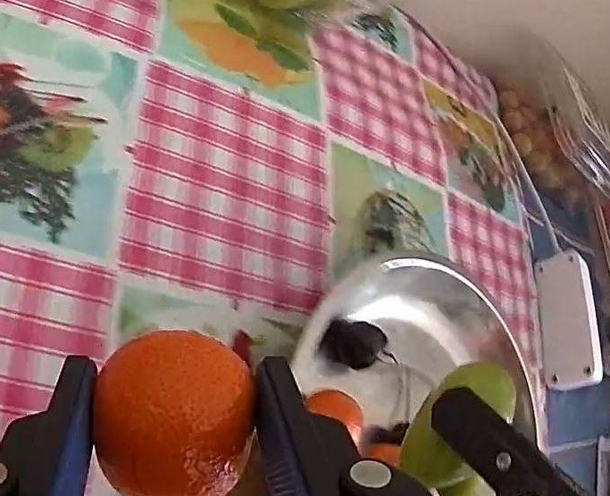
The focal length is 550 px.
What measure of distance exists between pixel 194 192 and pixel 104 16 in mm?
111

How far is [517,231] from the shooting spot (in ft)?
1.57

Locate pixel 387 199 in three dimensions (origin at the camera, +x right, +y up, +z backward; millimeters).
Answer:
(56, 31, -365)

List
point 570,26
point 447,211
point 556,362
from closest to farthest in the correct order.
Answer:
point 447,211 → point 556,362 → point 570,26

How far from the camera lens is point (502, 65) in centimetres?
56.0

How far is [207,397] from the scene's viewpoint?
0.341 ft

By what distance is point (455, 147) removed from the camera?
17.74 inches

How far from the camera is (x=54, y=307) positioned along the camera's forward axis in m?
0.20

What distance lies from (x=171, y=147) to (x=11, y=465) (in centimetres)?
21.3

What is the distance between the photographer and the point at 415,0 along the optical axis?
0.49 m

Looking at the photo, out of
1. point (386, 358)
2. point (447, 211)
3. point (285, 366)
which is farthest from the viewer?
point (447, 211)

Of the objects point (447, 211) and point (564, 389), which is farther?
point (564, 389)

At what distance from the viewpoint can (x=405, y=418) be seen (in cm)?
31.4

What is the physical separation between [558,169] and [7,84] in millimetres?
560

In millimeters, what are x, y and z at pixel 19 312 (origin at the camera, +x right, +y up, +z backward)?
(-111, -26, -193)

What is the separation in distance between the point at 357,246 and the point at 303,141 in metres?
0.07

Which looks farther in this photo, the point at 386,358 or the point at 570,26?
the point at 570,26

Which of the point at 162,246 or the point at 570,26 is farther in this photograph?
the point at 570,26

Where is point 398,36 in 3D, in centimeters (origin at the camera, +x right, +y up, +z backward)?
(9.2, 18.8, -46.8)

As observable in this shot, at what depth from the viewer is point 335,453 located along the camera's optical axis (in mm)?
90

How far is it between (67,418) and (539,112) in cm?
62.3

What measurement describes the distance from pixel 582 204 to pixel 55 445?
70.7 cm

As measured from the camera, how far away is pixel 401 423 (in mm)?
291
